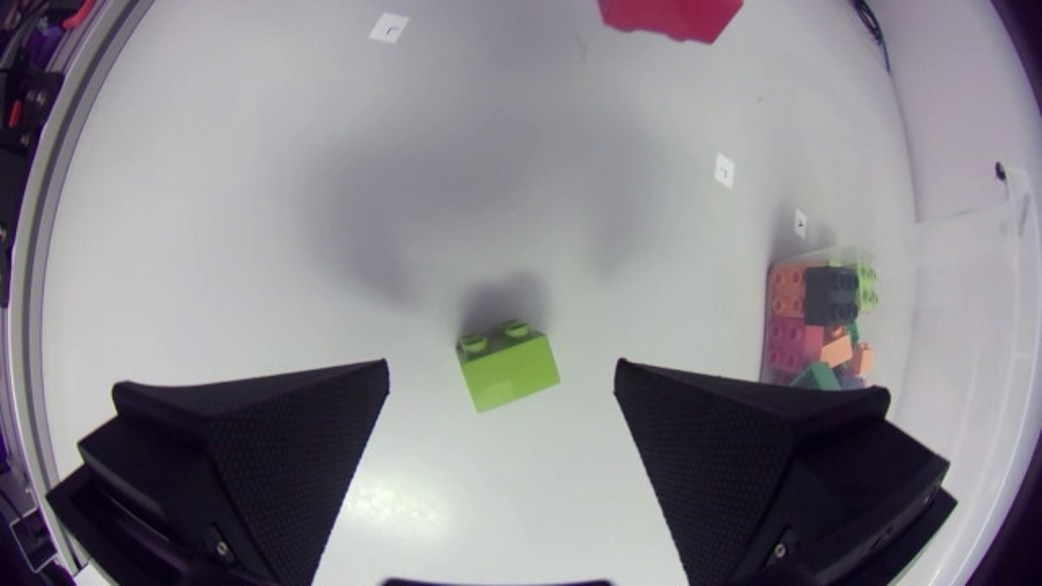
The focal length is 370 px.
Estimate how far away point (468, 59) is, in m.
0.16
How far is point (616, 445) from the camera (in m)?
0.17
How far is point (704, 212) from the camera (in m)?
0.18
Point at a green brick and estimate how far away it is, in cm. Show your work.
Position in the image: (507, 367)
Opposite edges: (465, 376), (550, 348)
Size in pixels = √((550 - 465)² + (376 - 348)²) = 89 px
Actual size ≈ 3.1 cm
Depth = focal length × actual size / size in pixels = 370 × 3.1 / 89 = 12.9 cm
